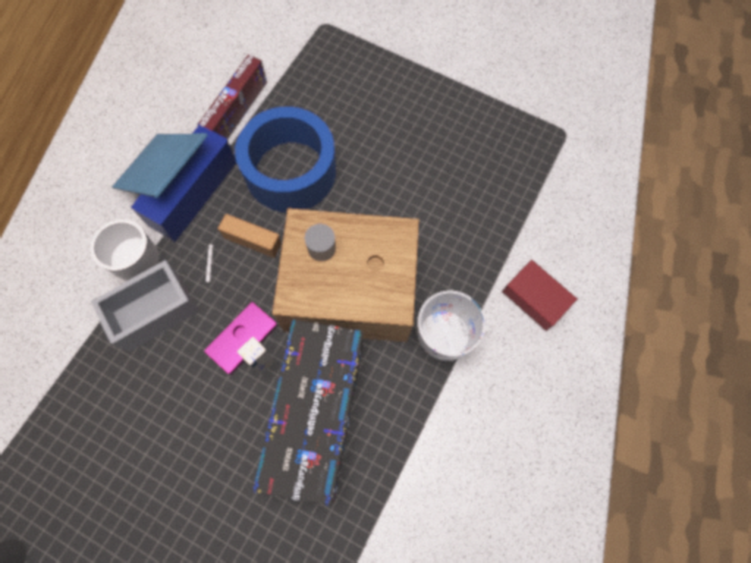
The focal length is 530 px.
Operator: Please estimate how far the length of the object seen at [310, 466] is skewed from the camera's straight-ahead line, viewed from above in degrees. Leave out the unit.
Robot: 6
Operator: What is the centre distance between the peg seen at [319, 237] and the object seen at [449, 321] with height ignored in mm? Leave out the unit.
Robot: 137
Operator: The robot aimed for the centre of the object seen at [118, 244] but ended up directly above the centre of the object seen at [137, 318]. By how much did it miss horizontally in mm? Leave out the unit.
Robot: 64
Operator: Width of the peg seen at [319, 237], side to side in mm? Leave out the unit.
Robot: 27
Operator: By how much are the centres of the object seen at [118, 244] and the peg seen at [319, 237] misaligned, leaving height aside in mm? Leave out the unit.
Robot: 201
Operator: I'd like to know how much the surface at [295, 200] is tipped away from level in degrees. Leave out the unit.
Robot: 90
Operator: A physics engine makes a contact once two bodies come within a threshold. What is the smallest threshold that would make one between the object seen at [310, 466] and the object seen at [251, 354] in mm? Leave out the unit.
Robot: 17
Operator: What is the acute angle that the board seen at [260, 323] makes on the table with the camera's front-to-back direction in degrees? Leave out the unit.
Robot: 37
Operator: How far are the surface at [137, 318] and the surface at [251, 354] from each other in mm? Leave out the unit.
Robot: 145
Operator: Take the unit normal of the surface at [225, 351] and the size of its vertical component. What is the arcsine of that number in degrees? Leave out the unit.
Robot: 90
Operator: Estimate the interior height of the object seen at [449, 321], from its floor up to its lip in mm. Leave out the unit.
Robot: 46
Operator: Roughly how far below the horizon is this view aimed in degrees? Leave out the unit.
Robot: 71
